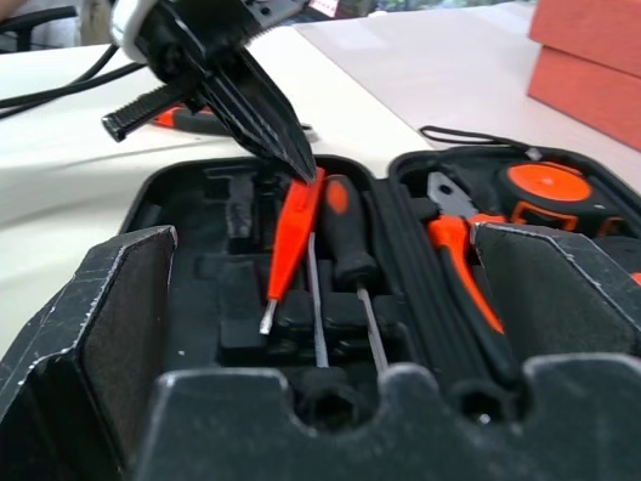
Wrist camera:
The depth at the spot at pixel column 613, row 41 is 373 millimeters.
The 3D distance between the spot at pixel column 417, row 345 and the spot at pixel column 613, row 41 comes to 315 millimeters.
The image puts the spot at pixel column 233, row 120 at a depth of 260 millimeters.
